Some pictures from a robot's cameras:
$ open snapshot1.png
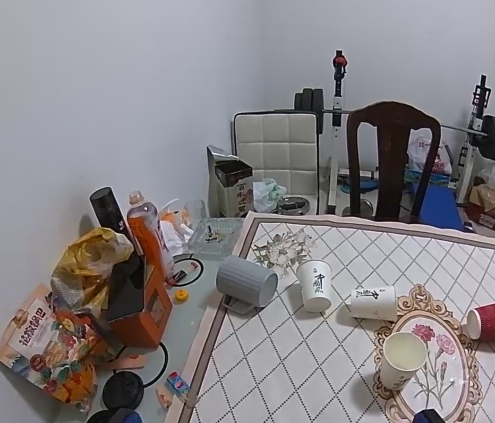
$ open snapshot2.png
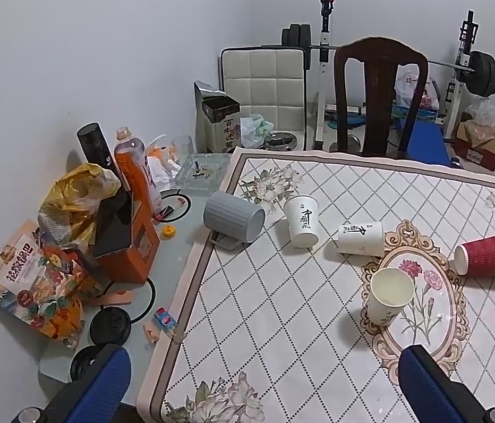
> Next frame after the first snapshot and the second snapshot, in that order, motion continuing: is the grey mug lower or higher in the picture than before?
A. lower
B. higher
B. higher
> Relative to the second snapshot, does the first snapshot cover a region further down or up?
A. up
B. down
A. up
